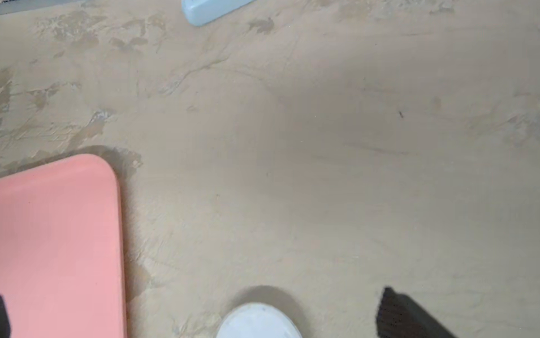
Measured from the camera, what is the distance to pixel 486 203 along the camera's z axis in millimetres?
264

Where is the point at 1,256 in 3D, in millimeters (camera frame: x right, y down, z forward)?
(-211, 65, 278)

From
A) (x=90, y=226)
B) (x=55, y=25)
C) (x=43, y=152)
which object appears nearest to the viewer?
(x=90, y=226)

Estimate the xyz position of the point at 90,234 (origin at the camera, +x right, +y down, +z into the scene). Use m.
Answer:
(-0.136, 0.046, 0.278)

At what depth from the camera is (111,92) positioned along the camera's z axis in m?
0.33

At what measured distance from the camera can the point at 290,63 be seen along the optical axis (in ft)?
1.04

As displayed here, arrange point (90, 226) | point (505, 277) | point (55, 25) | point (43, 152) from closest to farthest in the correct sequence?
1. point (505, 277)
2. point (90, 226)
3. point (43, 152)
4. point (55, 25)

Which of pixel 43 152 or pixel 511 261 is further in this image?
pixel 43 152

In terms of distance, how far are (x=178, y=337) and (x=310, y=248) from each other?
0.10 m

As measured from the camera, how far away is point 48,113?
327mm

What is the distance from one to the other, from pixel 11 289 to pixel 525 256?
33.3 centimetres

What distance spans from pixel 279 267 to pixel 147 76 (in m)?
0.19

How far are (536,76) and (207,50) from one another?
23.9 cm

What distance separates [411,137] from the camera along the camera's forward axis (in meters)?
0.28

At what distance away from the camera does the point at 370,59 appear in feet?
1.01

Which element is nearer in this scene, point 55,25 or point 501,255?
point 501,255

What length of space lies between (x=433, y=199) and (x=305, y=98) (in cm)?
10.6

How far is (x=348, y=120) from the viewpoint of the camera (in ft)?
0.96

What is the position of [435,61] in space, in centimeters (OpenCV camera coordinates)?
(11.9, -7.6, 30.2)

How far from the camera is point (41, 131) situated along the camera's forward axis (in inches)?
12.60

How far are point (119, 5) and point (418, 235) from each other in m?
0.33

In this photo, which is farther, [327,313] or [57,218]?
[57,218]

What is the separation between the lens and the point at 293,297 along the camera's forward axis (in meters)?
0.26
